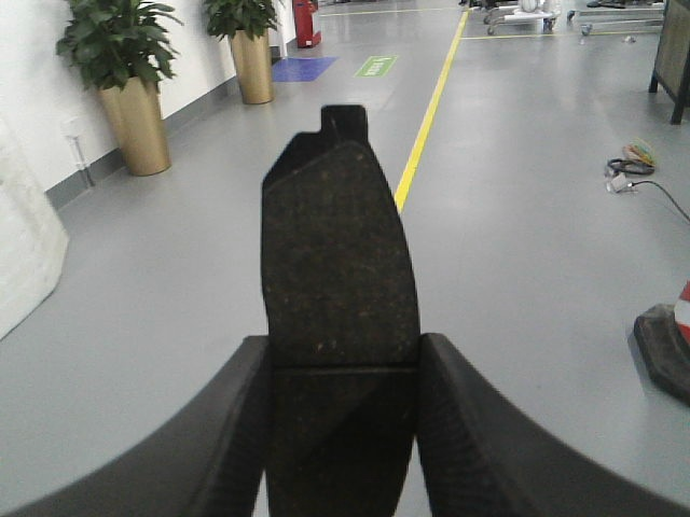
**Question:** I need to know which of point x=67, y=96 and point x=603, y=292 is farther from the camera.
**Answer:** point x=67, y=96

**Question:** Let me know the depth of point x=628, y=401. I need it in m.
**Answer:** 1.40 m

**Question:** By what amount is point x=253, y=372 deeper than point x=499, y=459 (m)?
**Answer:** 0.04 m

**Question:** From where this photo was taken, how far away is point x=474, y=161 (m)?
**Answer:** 2.82 m

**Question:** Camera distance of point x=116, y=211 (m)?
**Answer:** 2.63 m

